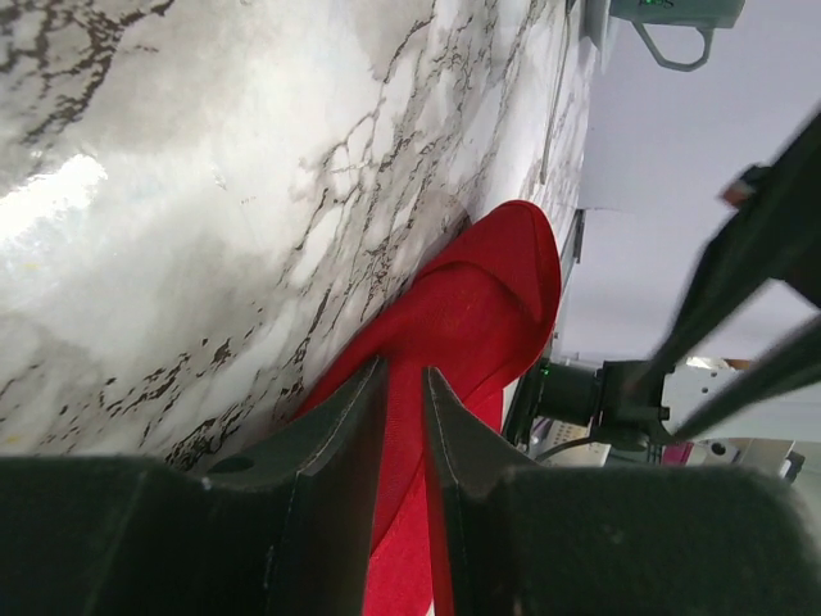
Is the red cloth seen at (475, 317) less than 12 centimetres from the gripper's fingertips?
Yes.
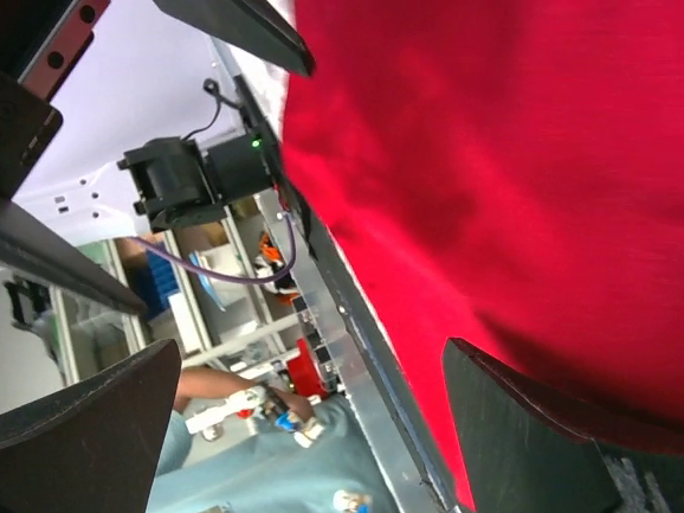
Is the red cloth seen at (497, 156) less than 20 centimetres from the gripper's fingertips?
Yes.
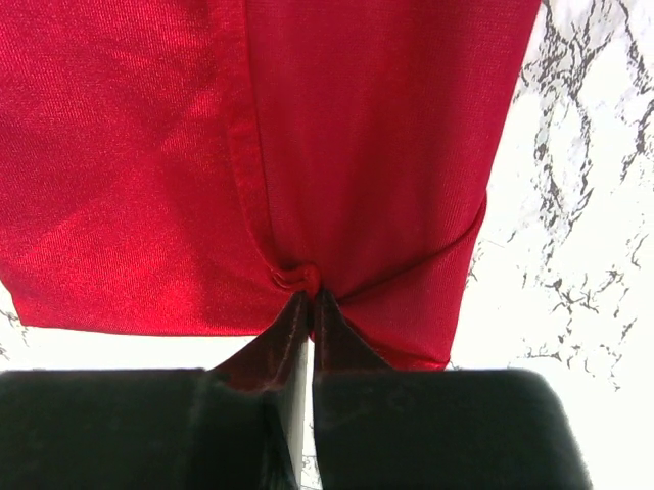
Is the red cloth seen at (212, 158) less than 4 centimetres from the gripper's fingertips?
No.
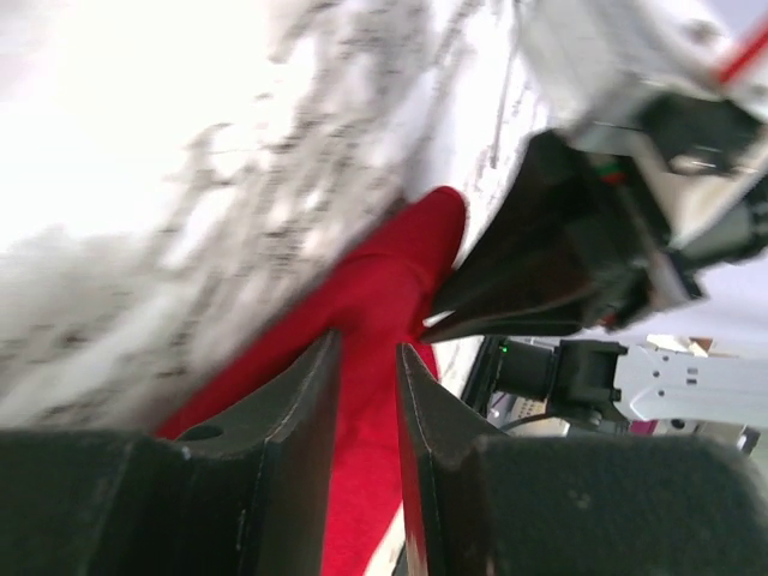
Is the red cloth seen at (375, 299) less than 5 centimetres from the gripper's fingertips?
Yes.
